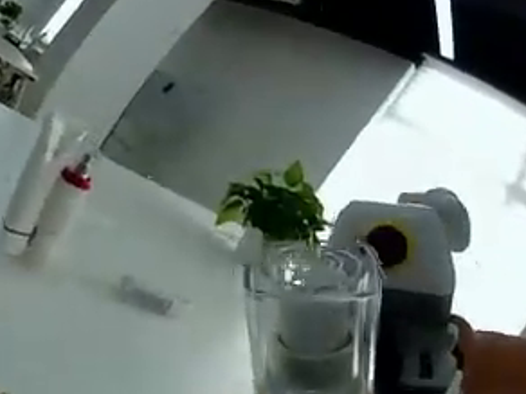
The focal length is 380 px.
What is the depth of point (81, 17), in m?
2.19
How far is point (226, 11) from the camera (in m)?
3.44
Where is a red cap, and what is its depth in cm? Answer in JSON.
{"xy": [78, 177], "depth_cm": 39.1}
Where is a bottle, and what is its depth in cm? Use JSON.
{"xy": [310, 369], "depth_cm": 8.5}
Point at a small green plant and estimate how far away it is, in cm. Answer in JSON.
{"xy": [278, 204], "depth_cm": 122.1}
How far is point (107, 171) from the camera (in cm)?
104.7
